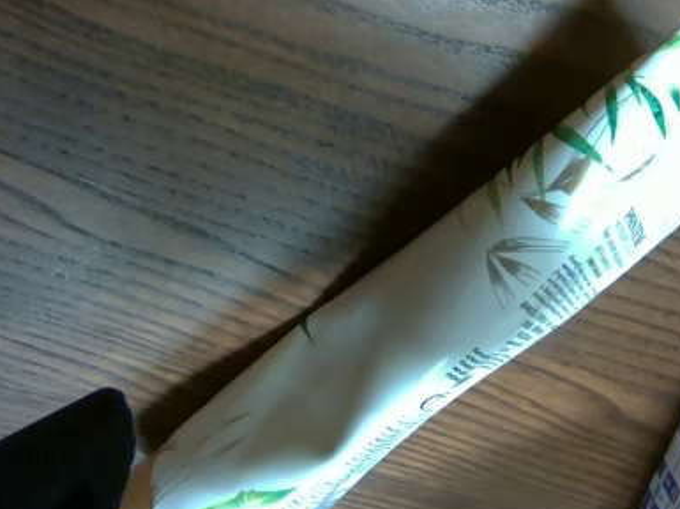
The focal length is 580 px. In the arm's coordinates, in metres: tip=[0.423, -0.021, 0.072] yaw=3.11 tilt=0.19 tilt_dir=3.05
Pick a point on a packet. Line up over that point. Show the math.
Packet: at (550, 232)
Spot straight below the gripper: (368, 214)
Offset right in the picture ~ 0.037 m
Offset up in the picture ~ 0.013 m, after correcting for the viewing angle (in raw pixels, the point is below the landing spot)
Picture right, in the arm's axes = (cos(yaw), sin(yaw)) = (cos(3.11), sin(3.11)) = (-1.000, 0.032)
Picture up, in the arm's axes = (-sin(yaw), cos(yaw)) = (-0.032, -1.000)
Move = offset right * picture right + offset up * picture up = 0.037 * (-1.000, 0.032) + 0.013 * (-0.032, -1.000) = (-0.037, -0.012) m
Goal = tip + move = (0.423, -0.021) + (-0.037, -0.012) = (0.386, -0.033) m
Length of the move = sqrt((-0.037)**2 + (-0.012)**2) = 0.039 m
Lined up before moving (within 0.02 m)? 0.039 >= 0.02, so no
